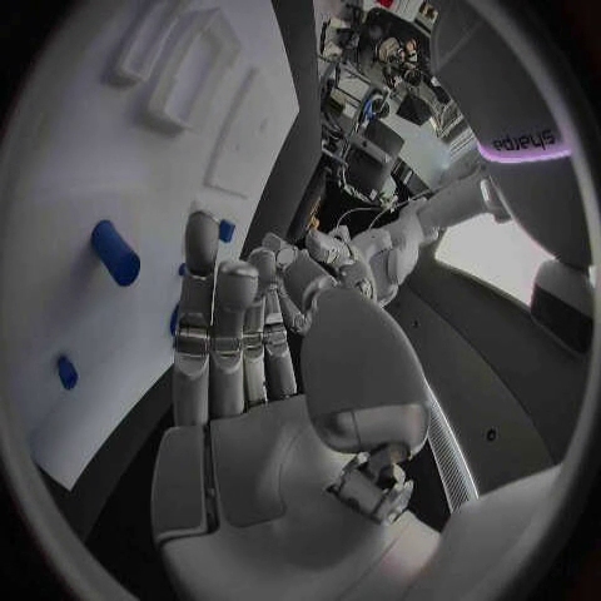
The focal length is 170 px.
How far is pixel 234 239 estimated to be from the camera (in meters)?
0.277

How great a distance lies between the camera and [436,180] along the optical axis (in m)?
2.987

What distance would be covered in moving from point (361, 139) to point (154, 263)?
1717mm

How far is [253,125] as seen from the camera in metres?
0.160

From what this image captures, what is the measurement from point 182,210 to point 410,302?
2915mm

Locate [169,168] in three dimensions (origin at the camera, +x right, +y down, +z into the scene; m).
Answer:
(-0.103, -0.085, 0.098)

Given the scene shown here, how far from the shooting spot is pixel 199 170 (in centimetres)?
13.1

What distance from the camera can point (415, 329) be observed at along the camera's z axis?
210.2cm

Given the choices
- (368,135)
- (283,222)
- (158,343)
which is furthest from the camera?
(368,135)

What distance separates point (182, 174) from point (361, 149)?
5.623 ft

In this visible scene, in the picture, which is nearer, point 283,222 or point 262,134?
point 262,134

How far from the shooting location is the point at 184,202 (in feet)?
0.436

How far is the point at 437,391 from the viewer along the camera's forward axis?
1479 mm

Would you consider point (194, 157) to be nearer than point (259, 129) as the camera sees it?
Yes

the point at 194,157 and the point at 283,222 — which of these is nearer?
the point at 194,157

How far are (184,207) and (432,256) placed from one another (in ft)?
9.748

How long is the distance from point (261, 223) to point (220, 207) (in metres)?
0.188

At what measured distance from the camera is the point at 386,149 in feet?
3.946

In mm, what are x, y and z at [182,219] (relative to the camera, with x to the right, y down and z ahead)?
(-115, -65, 141)

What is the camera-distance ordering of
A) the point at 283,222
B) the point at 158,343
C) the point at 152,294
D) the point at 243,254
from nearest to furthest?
the point at 152,294
the point at 158,343
the point at 243,254
the point at 283,222

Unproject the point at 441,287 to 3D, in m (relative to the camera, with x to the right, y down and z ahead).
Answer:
(1.993, -0.135, 1.816)

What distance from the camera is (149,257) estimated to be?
118 mm

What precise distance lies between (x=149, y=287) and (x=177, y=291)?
49 millimetres
